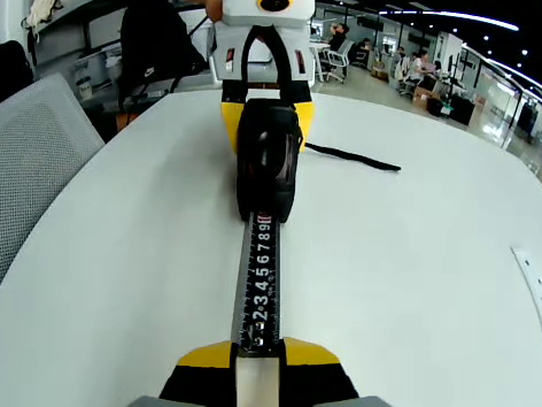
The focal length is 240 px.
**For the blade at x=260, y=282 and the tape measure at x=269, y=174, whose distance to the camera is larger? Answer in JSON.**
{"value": "tape measure"}

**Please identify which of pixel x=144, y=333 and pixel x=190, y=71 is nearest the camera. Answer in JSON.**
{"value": "pixel x=144, y=333"}

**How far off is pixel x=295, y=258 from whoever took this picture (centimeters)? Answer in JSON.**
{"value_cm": 17.2}

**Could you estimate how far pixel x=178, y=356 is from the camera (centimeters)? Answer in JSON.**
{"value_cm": 11.2}

